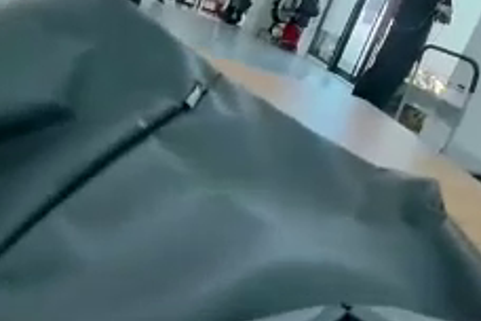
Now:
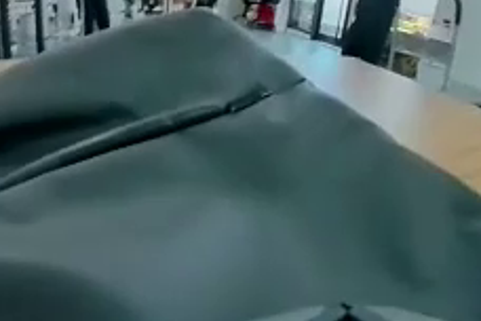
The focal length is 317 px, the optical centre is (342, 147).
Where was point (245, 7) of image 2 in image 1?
[273, 23]
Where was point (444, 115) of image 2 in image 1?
[442, 178]
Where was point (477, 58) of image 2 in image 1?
out of view
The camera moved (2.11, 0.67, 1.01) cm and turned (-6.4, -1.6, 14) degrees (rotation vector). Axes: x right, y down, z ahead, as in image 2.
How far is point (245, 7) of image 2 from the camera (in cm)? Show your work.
In image 1: (273, 23)
Lens distortion: too large to triangulate
Depth ≈ 552.8 cm
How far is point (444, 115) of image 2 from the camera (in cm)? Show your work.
In image 1: (442, 178)
Lens distortion: small
With the camera's turn undone = (442, 178) rotated by (6.4, 1.6, -14) degrees = (452, 117)
Parallax in x = 452 - 444 = 8 px, too small to triangulate
Depth ≈ 64.3 cm
